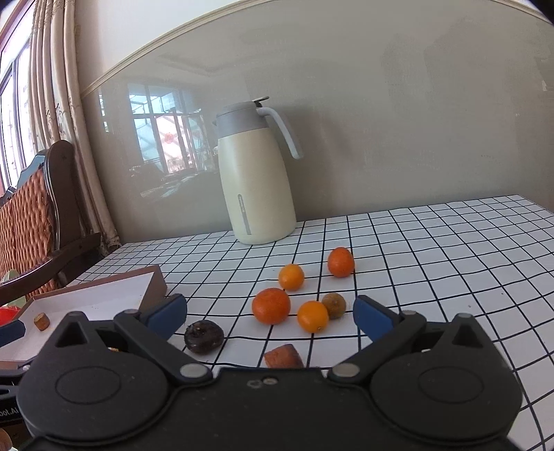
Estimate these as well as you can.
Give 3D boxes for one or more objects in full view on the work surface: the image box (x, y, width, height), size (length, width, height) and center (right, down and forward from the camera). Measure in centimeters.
orange fruit: [297, 300, 32, 33]; [3.0, 1.9, 2.8]; [3.6, 9.3, 24.1] cm

